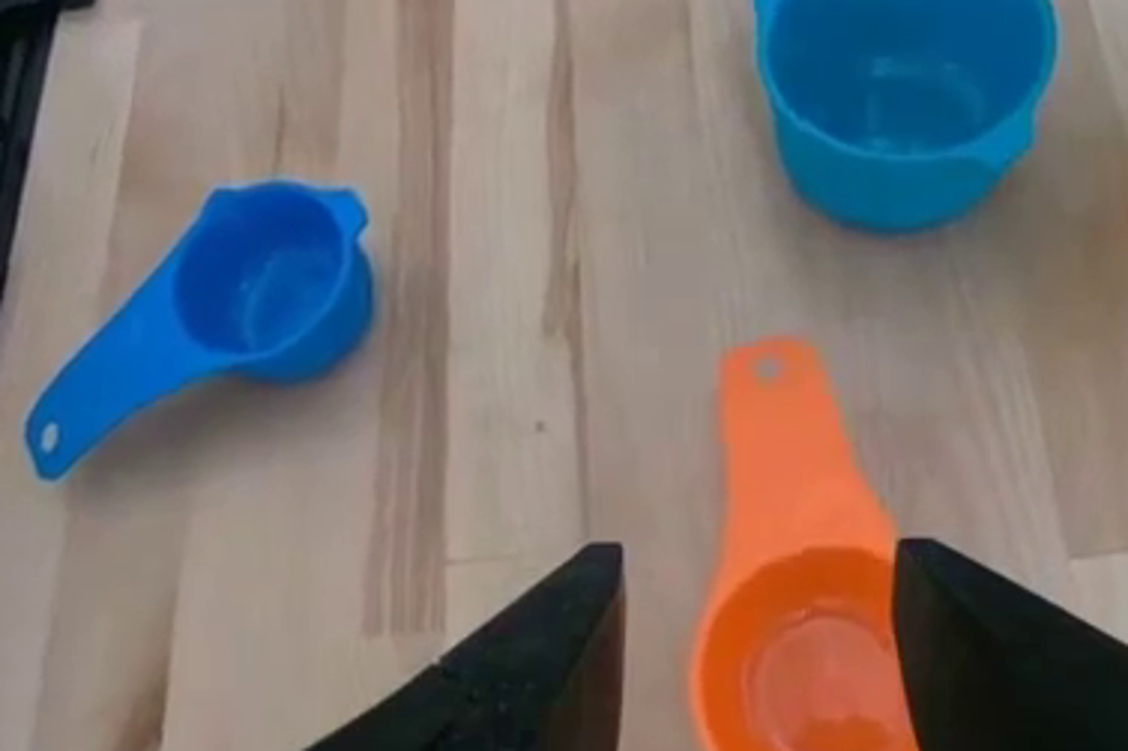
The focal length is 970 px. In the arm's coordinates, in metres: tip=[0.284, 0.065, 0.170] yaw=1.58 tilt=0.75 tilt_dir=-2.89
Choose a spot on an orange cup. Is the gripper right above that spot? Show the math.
Orange cup: at (806, 635)
Going straight down, the gripper lands at: (836, 700)
Error right in the image ≈ -0.007 m
Error up in the image ≈ 0.017 m
Image right, in the arm's axes = (cos(yaw), sin(yaw)) = (cos(1.58), sin(1.58)) = (-0.009, 1.000)
Image up, in the arm's axes = (-sin(yaw), cos(yaw)) = (-1.000, -0.009)
Move = error right · image right + error up · image up = -0.007 · (-0.009, 1.000) + 0.017 · (-1.000, -0.009) = (-0.017, -0.007) m
Goal = tip + move = (0.284, 0.065) + (-0.017, -0.007) = (0.267, 0.058) m
Length of the move = √((-0.017)² + (-0.007)²) = 0.018 m
Lined up (within 0.02 m)? 0.018 < 0.02, so yes
